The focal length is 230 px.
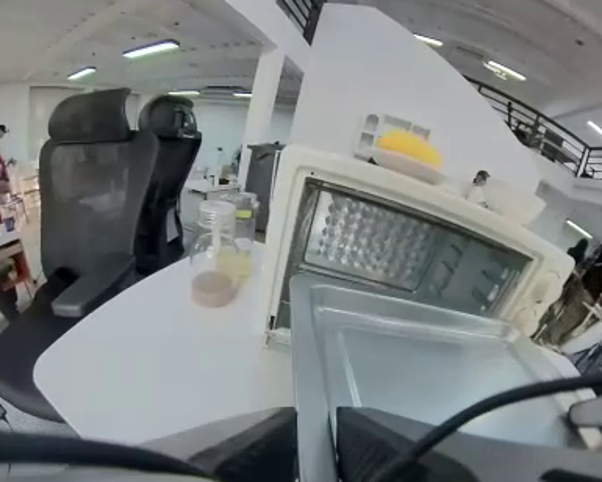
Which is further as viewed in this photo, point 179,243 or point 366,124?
point 366,124

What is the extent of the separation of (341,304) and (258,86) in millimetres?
3640

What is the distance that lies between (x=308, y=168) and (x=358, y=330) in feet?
0.52

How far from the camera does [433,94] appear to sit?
9.887ft

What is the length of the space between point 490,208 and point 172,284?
559 mm

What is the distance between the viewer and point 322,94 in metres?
3.62

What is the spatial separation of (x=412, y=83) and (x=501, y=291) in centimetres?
395.3

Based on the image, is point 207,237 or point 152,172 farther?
point 152,172

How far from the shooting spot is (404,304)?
0.19 meters

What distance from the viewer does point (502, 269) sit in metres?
0.28

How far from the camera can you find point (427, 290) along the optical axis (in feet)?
1.55

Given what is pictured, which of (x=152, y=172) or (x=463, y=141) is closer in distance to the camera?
(x=152, y=172)

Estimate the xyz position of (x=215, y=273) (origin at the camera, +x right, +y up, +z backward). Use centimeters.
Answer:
(-13.7, -4.8, -36.2)

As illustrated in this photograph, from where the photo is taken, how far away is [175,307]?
353 mm

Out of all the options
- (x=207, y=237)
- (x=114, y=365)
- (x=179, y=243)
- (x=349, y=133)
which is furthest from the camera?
(x=349, y=133)

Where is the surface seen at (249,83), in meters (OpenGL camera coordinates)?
(-1.335, 4.091, -5.701)

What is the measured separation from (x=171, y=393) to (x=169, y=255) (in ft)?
3.38

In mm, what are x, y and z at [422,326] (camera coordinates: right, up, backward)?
(111, -74, -186)

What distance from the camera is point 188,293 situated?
1.292ft

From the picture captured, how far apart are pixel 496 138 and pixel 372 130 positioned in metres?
1.90

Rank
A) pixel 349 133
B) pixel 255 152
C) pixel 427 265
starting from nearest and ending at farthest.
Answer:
pixel 427 265 < pixel 255 152 < pixel 349 133

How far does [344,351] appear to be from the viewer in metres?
0.15

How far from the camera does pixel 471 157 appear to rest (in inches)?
120.55
